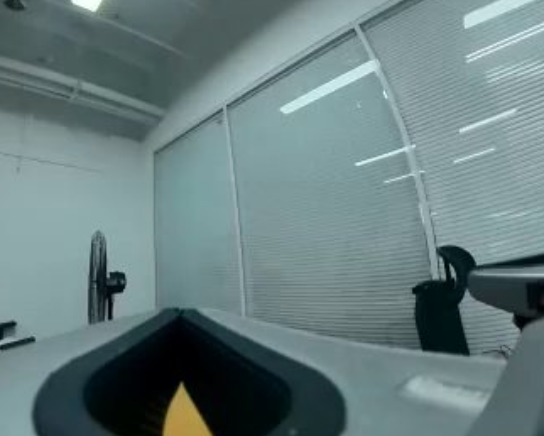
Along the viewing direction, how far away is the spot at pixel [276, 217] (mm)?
1561 mm

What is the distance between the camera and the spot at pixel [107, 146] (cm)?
210.4 cm

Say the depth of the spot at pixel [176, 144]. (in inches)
82.7 in

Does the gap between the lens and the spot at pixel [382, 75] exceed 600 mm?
yes

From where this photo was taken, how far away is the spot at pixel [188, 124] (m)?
1.985 m

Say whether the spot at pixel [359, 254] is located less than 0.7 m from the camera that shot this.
no

